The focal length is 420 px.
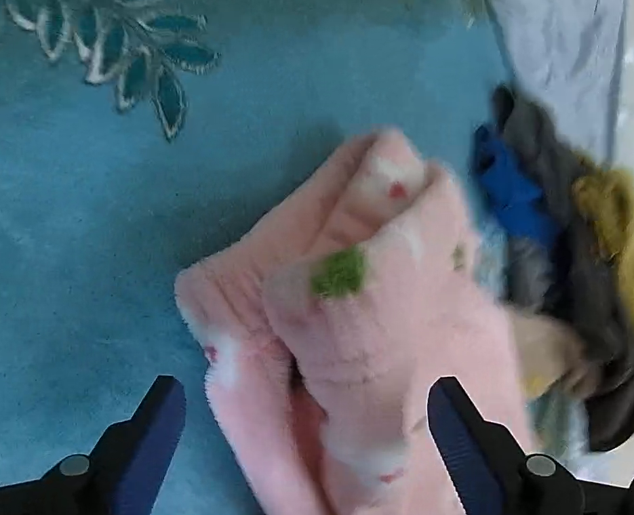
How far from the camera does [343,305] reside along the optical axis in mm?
133

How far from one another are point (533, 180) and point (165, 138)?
421 mm

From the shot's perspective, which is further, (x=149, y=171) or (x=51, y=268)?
(x=149, y=171)

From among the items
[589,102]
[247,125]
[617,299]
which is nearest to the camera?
[247,125]

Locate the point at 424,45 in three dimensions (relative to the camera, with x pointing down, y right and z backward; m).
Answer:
(-0.171, 0.087, -0.298)

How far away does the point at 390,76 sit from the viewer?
254 mm

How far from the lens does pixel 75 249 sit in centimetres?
11.2

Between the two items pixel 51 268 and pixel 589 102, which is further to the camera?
pixel 589 102

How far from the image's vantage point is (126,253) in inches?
4.92

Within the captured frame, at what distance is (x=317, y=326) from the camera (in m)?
0.135

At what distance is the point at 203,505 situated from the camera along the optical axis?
5.48 inches

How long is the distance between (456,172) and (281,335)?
242 mm

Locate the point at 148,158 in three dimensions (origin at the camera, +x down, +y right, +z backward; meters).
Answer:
(-0.034, -0.057, -0.131)

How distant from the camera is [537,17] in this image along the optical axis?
1.565 feet

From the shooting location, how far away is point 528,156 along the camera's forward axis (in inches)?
16.40

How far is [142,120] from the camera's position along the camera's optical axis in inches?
5.10

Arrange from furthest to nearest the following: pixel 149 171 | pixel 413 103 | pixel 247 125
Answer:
pixel 413 103
pixel 247 125
pixel 149 171

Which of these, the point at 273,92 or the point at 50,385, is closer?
the point at 50,385

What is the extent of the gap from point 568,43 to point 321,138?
66.9 cm

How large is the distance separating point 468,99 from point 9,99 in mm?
369

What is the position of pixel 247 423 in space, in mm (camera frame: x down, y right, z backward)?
(60, -25, -140)

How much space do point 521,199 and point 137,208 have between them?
0.390m

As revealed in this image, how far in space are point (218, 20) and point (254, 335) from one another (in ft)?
0.426
